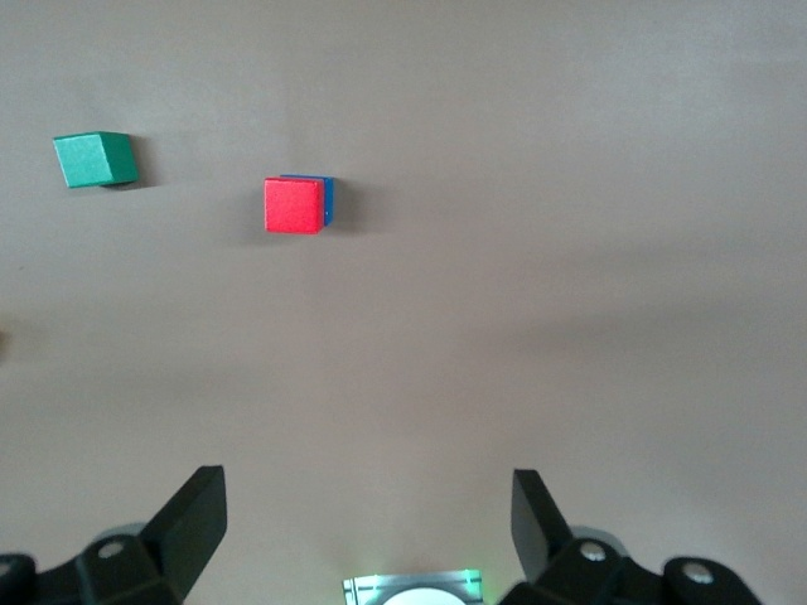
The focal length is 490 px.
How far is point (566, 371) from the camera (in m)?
0.602
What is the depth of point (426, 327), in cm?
58.5
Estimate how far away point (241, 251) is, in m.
0.559
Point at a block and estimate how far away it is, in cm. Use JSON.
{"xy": [93, 158], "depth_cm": 47.9}
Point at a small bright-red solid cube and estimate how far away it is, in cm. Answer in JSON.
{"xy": [293, 201], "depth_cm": 41.1}
